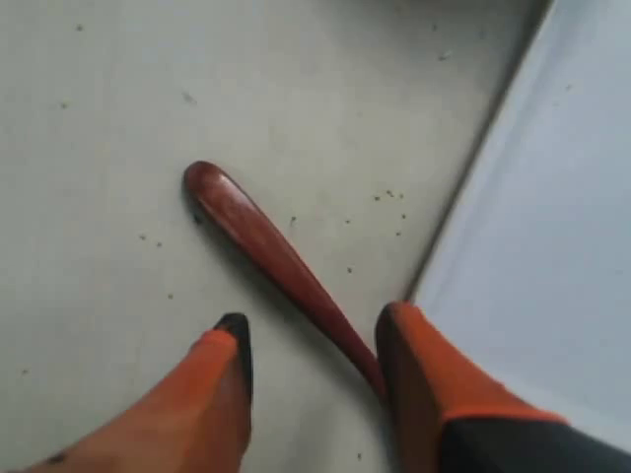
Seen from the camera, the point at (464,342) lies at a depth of 18.7 cm.
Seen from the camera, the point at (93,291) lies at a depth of 15.6 cm.
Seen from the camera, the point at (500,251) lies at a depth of 18.6 cm.
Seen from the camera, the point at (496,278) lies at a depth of 18.7 cm.
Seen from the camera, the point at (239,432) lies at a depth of 10.3 cm.
